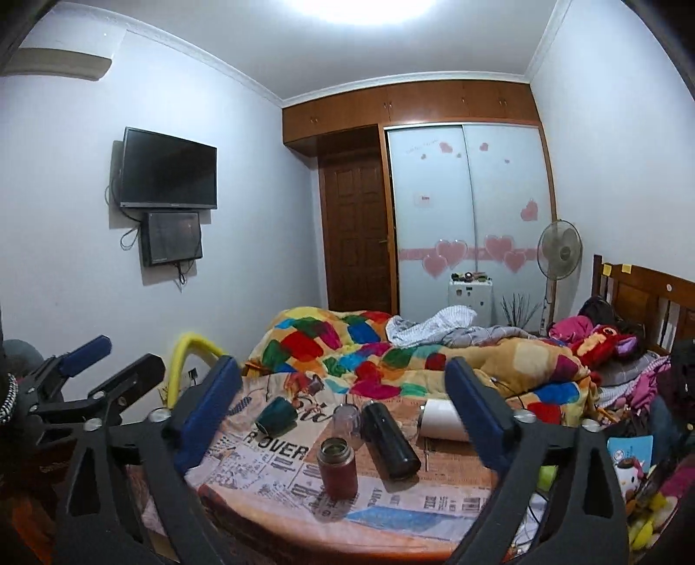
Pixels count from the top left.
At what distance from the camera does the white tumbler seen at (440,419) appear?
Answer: roughly 45.2 cm
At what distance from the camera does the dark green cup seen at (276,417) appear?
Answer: roughly 54.6 cm
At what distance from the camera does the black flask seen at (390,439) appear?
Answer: roughly 43.5 cm
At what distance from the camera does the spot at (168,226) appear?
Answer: roughly 123.1 cm
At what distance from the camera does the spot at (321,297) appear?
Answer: roughly 337.8 cm
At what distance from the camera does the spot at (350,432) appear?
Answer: roughly 48.5 cm
